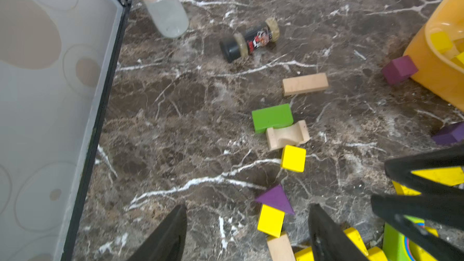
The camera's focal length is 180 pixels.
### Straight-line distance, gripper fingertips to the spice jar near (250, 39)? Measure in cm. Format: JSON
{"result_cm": 27.4}

